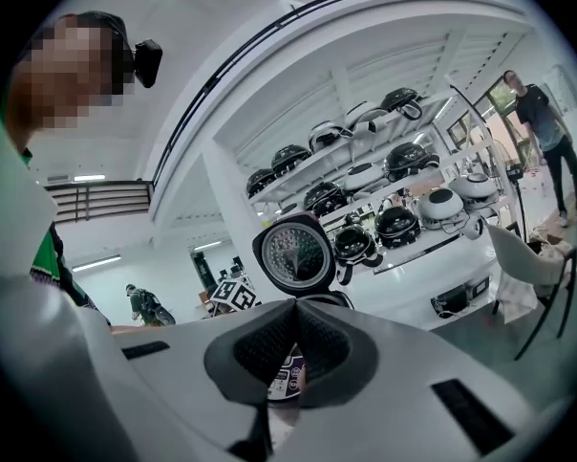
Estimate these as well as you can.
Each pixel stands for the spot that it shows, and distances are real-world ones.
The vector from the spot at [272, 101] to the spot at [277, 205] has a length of 1.1 metres.
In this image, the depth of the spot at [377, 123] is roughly 0.7 metres.
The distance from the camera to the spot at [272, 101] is 1.1 metres.
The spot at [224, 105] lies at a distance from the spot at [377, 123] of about 1.4 metres.
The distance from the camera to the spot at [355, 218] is 4.9 metres.
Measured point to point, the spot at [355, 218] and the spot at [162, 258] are 6.2 metres apart.
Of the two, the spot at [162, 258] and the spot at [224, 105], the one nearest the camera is the spot at [224, 105].
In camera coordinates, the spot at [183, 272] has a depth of 3.6 metres.
